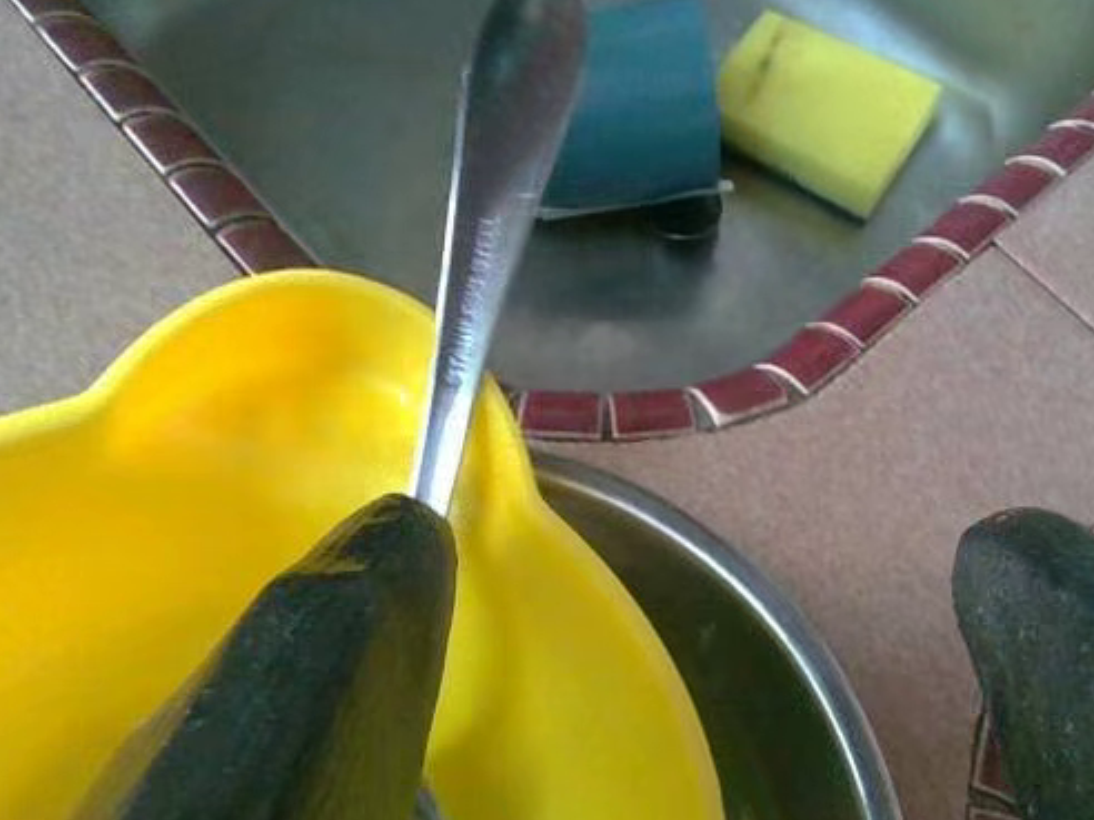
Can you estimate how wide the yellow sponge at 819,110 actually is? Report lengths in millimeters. 97 mm.
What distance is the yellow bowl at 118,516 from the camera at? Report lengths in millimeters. 114 mm.
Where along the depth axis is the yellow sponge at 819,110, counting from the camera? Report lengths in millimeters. 411 mm.
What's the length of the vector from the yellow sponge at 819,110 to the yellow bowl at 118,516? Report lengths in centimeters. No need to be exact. 38 cm.
